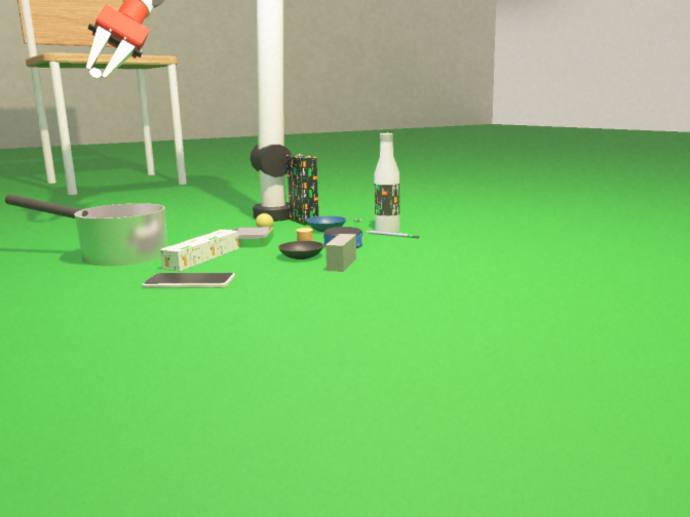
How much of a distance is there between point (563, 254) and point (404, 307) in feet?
1.491

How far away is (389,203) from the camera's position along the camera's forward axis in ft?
4.787

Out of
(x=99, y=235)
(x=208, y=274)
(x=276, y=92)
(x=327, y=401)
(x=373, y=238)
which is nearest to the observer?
(x=327, y=401)

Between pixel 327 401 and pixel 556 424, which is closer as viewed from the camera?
pixel 556 424

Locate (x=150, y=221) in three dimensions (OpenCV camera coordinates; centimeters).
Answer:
(-38.5, -7.4, 126.2)

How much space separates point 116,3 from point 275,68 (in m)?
1.283

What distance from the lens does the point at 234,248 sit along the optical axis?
1.344 m

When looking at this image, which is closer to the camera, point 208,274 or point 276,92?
point 208,274

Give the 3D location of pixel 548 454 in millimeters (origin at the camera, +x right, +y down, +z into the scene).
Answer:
(185, 179, 551)

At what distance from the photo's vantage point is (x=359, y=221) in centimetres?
161.1

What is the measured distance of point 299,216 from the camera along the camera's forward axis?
1599 mm

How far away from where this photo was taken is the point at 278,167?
1.620 metres

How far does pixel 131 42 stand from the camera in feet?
4.872

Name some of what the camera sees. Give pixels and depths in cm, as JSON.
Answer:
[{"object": "box", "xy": [198, 249], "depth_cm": 123.8}, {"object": "bowl", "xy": [299, 247], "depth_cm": 130.6}, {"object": "tray", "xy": [254, 233], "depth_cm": 147.6}]

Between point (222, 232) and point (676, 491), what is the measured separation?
1.030 m

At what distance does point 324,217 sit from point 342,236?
13.53 inches

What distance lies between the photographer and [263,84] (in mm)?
1582

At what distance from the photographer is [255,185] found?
2.325m
